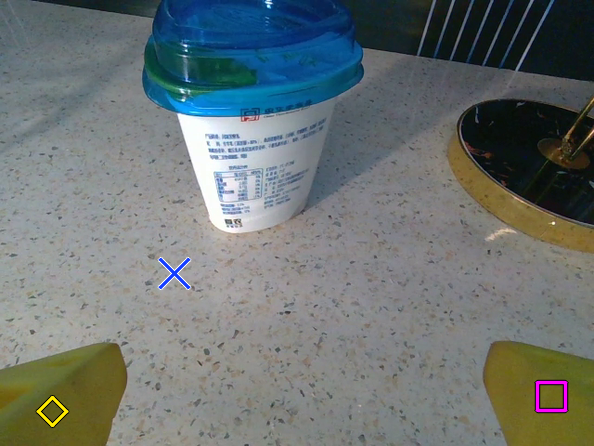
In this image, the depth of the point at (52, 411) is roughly 7cm.
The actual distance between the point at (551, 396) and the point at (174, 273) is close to 17cm.
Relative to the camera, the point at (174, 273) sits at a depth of 20cm.
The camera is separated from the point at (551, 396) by 7cm.
